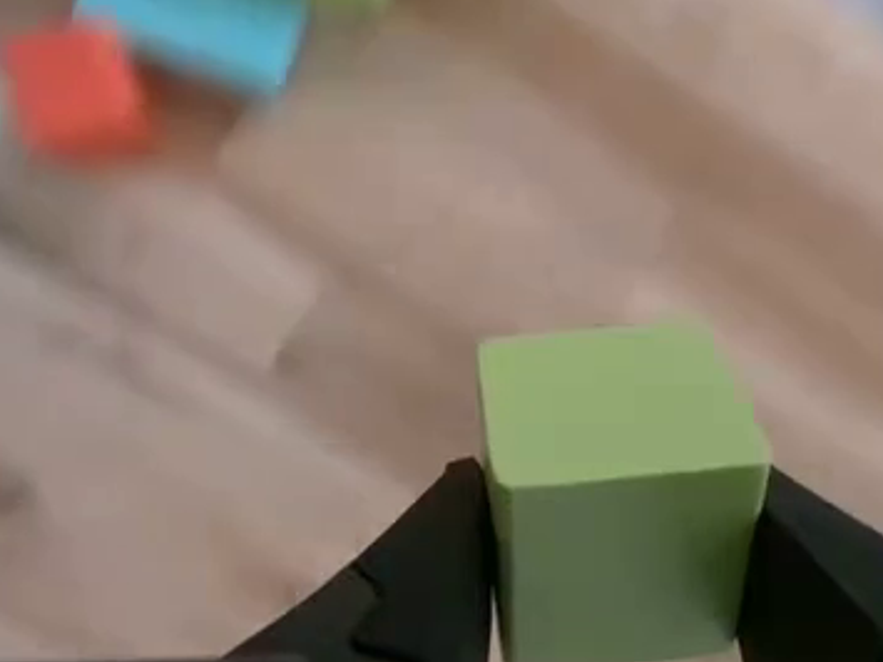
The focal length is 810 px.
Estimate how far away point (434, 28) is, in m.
0.268
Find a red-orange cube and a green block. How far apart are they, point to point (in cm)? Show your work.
Red-orange cube: pixel (80, 108), depth ~ 22.8 cm
Green block: pixel (628, 449), depth ~ 8.4 cm
Gap across the image ~ 16.0 cm
Depth gap = 22.8 - 8.4 = 14.4 cm
Distance = sqrt(gap across the image**2 + depth gap**2) = sqrt(16.0**2 + 14.4**2) = 21.5 cm
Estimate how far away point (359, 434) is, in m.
0.261
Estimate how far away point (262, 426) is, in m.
0.257
